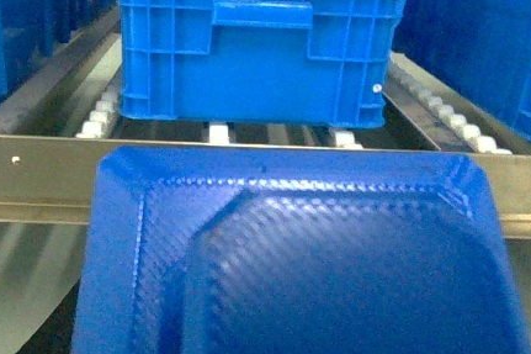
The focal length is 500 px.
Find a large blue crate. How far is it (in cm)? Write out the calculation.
Position in the image: (266, 40)
Edge pixels: (124, 35), (388, 45)
Apparent span = √((388 - 124)² + (45 - 35)²) = 264 px
True span ≈ 28.6 cm
Distance from the camera = focal length · true span / apparent span = 500 · 28.6 / 264 = 54.2 cm
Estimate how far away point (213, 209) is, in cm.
7.1
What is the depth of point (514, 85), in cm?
59.2
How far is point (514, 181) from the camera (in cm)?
50.6
